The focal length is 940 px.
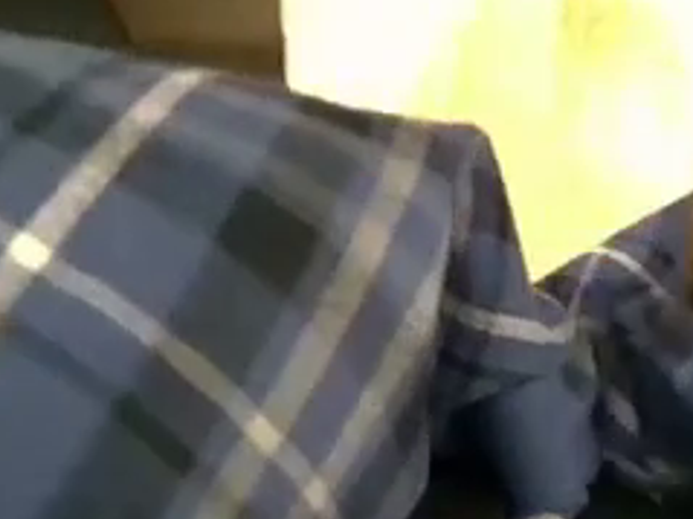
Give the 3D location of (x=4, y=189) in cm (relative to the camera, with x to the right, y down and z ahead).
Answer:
(-2.0, -0.4, 5.9)

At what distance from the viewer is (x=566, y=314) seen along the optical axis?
91 millimetres

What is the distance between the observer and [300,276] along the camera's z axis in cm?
6.9

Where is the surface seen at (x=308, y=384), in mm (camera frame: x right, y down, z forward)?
(-3, 9, 68)

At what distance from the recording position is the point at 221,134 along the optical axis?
6.8 cm

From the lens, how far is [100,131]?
0.208 ft

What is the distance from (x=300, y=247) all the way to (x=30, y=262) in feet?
0.064

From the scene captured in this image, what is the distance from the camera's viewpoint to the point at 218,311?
0.064 metres

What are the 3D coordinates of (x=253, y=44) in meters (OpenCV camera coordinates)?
(-0.011, -0.025, 0.113)

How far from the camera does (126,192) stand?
0.063 m

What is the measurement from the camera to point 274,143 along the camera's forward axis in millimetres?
71

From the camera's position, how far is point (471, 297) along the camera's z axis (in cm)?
8.4

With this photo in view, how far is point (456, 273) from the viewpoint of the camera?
84mm
